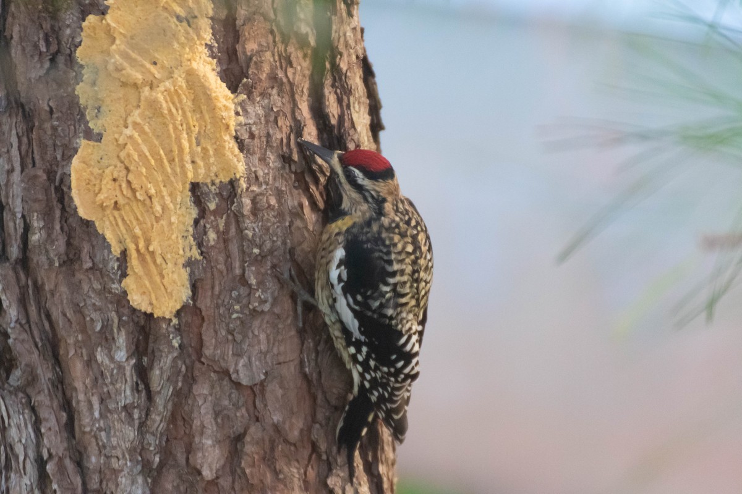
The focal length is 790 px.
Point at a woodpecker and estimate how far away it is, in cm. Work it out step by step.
Position in the image: (373, 287)
Edges: (352, 480), (364, 151)
Apparent span = √((364 − 352)² + (480 − 151)²) = 329 px
Actual span ≈ 18.5 cm
Depth = focal length × actual span ÷ apparent span = 790 × 18.5 ÷ 329 = 44.4 cm
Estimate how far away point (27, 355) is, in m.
0.37
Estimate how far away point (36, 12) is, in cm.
36.0
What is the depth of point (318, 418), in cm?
42.5
